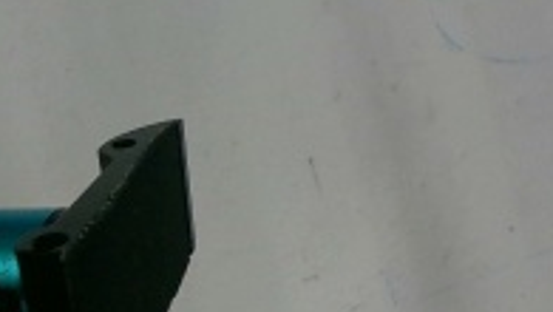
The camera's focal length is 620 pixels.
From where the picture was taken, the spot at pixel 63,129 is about 24.9 cm away.
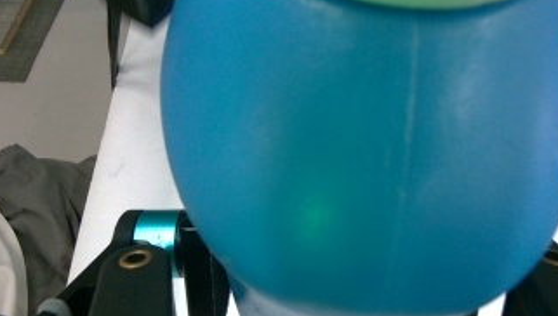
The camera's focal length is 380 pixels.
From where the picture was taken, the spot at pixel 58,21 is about 149.9 cm away.
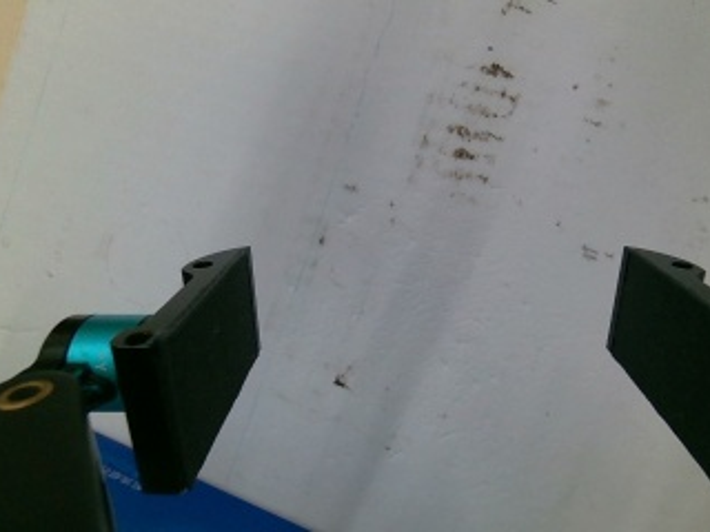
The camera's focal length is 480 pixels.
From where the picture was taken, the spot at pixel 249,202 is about 26.5 cm away.
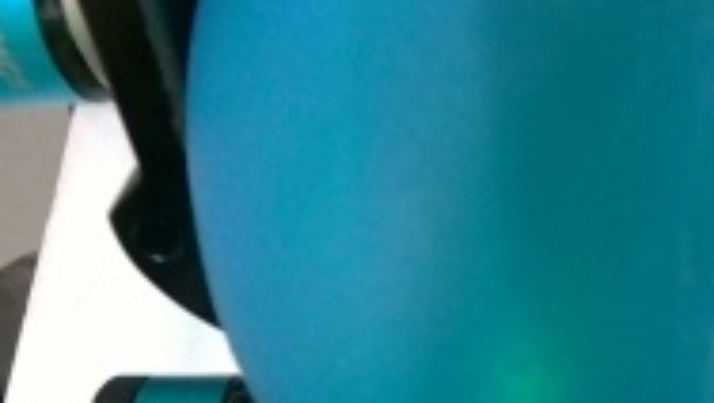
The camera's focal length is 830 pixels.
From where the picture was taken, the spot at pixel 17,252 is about 123.8 cm away.
